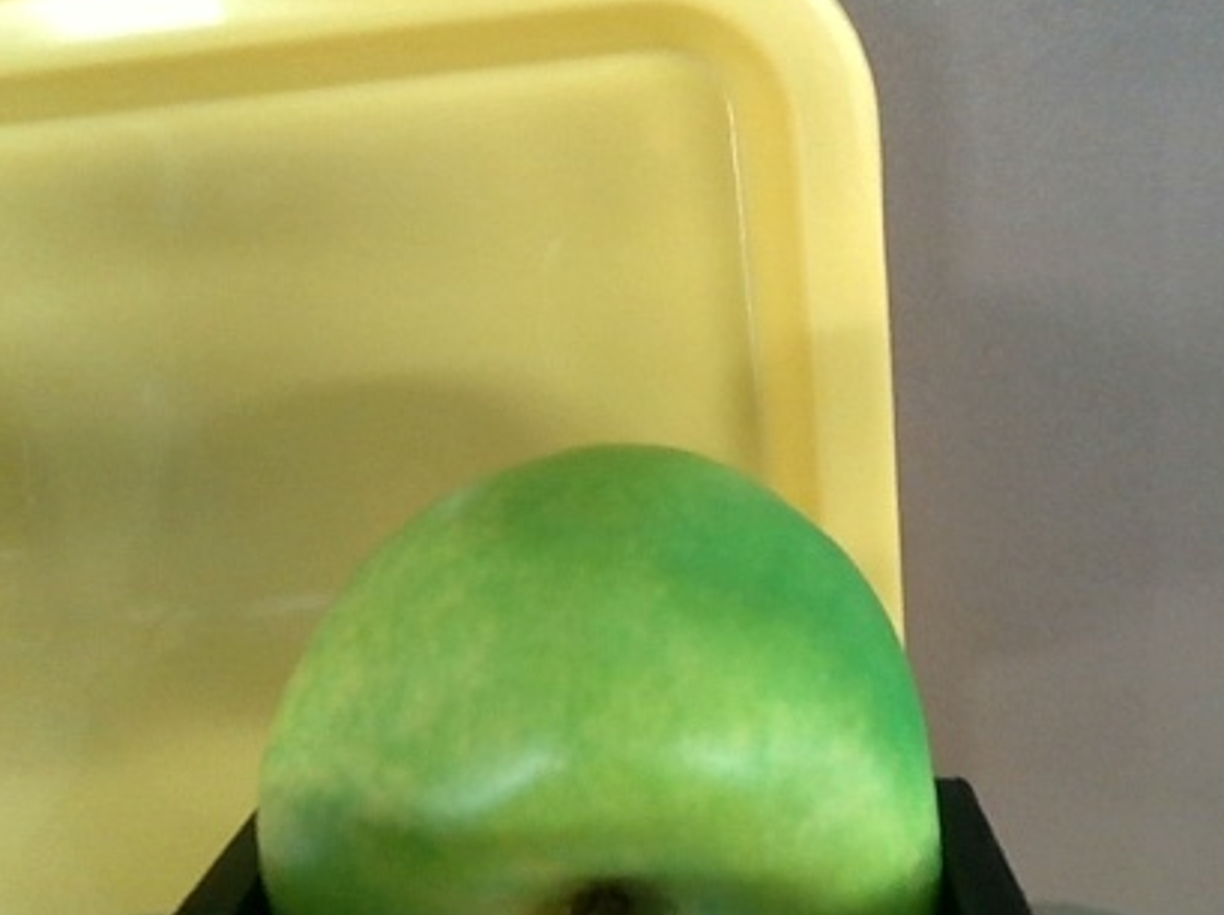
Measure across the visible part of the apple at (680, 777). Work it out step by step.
Physical size: about 7.2 cm
Edges: (261, 777), (932, 777)
Size in the image = 932 - 261 = 671 px
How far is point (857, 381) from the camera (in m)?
0.202
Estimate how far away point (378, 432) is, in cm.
24.0
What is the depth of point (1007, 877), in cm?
12.5
